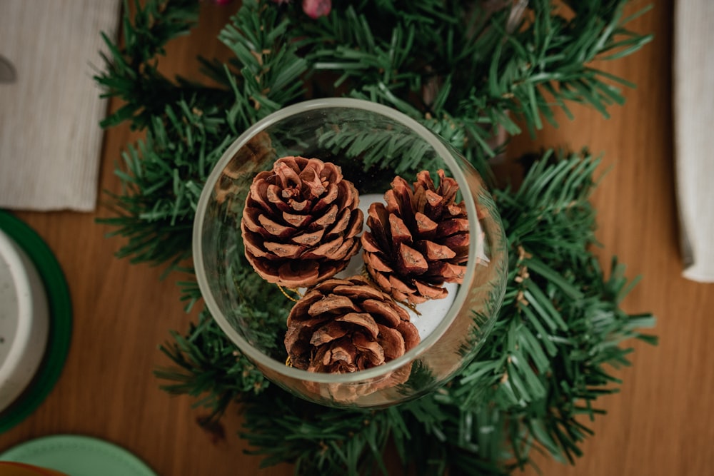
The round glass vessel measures 13.3 cm across.
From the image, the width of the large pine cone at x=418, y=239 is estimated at 6.0 cm.
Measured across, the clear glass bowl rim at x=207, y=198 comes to 12.0 cm.
